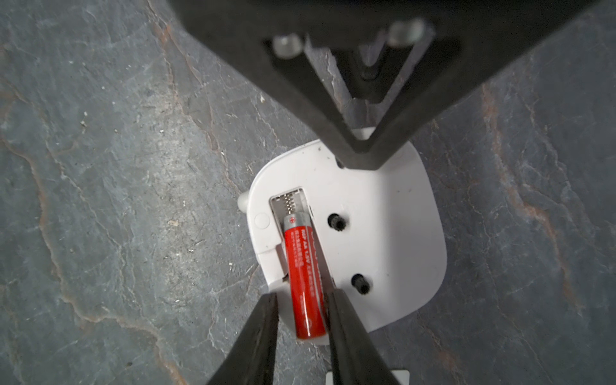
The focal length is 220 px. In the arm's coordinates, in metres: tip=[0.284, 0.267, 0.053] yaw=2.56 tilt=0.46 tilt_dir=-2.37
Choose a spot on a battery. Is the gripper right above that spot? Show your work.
Battery: pixel (304, 276)
Where the gripper would land: (304, 309)
Offset right in the picture ≈ 0.000 m
Offset up in the picture ≈ 0.013 m
Picture right, in the arm's axes = (cos(yaw), sin(yaw)) = (cos(2.56), sin(2.56)) = (-0.836, 0.549)
Picture up, in the arm's axes = (-sin(yaw), cos(yaw)) = (-0.549, -0.836)
Move = offset right · picture right + offset up · picture up = 0.000 · (-0.836, 0.549) + 0.013 · (-0.549, -0.836) = (-0.007, -0.011) m
Target = tip + move = (0.284, 0.267) + (-0.007, -0.011) = (0.277, 0.256) m
Distance to move = √((-0.007)² + (-0.011)²) = 0.013 m
Lined up (within 0.02 m)? 0.013 < 0.02, so yes
